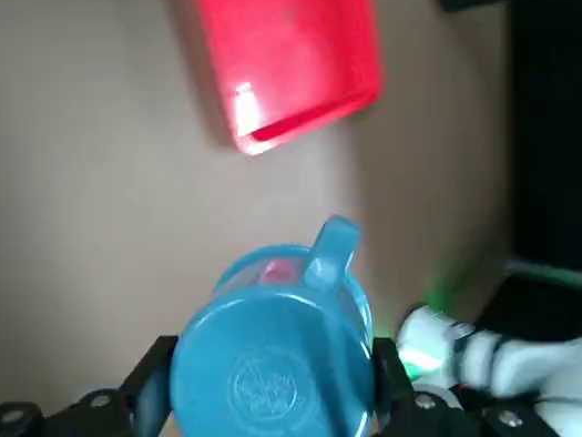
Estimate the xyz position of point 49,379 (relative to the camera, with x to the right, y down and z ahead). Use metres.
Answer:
(-0.245, 0.164, 0.440)

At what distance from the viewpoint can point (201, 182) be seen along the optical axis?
21.30 inches

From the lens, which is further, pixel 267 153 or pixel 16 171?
pixel 267 153

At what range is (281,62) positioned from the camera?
612mm

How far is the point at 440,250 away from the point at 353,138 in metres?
0.450

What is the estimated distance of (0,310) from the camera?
40.3 cm

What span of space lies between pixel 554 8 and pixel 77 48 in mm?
1145

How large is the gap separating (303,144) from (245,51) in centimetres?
16.4

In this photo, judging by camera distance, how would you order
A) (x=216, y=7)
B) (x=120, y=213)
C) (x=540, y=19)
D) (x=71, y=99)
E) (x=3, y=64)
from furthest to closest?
(x=540, y=19), (x=216, y=7), (x=120, y=213), (x=71, y=99), (x=3, y=64)

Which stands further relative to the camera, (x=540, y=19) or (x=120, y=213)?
(x=540, y=19)

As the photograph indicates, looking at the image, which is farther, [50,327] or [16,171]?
[50,327]

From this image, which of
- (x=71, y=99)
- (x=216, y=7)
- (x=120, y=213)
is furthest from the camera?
(x=216, y=7)

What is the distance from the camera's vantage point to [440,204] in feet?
3.336

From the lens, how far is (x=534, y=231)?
1.329 meters

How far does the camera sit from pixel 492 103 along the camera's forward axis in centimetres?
117.0

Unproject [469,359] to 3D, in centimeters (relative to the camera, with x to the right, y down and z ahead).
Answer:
(34.7, 27.5, 82.9)

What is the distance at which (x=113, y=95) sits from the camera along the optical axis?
1.480ft

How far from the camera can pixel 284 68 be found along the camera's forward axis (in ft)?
2.024

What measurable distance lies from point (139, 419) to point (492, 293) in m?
1.424

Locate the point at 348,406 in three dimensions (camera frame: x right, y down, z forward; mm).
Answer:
(18, 58, 133)

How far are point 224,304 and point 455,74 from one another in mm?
1020

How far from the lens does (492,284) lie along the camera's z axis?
4.394 ft

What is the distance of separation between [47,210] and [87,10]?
20.0 cm
